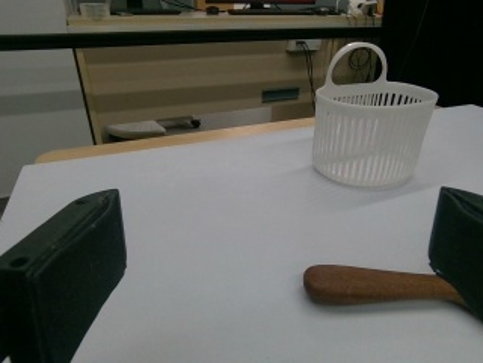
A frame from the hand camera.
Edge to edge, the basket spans 120 millimetres.
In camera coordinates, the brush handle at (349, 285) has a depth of 218 millimetres.
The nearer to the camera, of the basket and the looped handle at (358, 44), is the basket.
